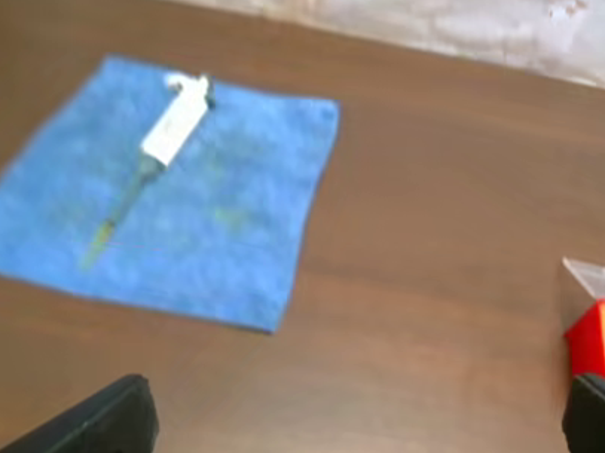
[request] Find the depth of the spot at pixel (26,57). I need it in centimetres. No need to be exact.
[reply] 61 centimetres.
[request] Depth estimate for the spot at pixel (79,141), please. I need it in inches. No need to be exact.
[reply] 21 inches.
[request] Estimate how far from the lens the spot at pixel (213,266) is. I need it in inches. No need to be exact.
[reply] 18 inches.
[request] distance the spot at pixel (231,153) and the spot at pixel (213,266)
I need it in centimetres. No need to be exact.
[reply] 14 centimetres.
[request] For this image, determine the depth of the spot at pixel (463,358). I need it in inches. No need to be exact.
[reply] 16 inches.
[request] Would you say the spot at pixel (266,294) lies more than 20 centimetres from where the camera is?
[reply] Yes.
